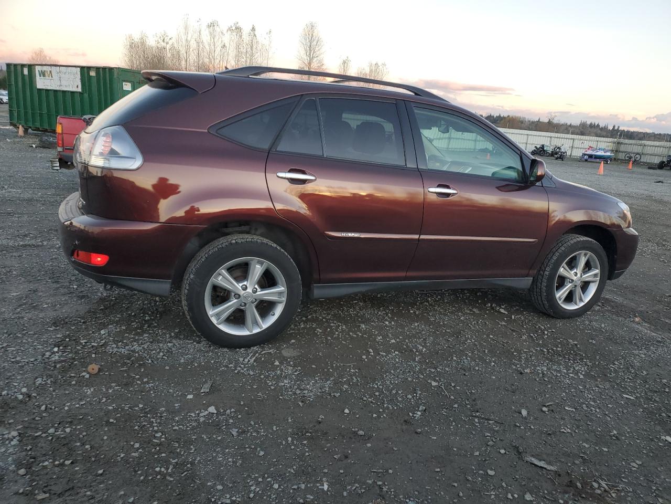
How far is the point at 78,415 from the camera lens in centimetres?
250

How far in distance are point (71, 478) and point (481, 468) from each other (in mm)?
1869

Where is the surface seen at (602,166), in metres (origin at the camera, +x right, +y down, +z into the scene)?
(14.68, -4.69, 26.91)

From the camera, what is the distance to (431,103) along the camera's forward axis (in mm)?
3795

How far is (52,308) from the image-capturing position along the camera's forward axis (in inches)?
145

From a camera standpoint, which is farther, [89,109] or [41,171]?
[89,109]

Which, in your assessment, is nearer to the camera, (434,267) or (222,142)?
(222,142)

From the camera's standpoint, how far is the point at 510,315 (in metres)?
4.37

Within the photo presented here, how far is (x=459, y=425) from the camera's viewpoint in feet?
8.89

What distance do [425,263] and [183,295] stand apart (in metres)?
1.79

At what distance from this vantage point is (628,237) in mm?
4473

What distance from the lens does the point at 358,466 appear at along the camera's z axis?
91.8 inches

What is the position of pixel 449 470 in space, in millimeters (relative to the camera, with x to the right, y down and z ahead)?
(549, 1049, 2354)

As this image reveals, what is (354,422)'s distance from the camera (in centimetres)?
266

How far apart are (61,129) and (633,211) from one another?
12.4 metres

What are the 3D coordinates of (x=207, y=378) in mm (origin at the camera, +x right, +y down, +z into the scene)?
(-776, 766, 2957)

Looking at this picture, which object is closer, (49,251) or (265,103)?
(265,103)

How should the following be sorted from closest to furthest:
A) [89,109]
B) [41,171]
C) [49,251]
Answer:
[49,251]
[41,171]
[89,109]

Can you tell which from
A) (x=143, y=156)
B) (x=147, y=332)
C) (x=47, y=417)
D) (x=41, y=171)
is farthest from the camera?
(x=41, y=171)

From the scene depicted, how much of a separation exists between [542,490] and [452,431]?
52 cm

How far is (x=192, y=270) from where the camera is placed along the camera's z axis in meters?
3.08

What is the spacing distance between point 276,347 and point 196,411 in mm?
879

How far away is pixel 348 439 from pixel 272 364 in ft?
2.79
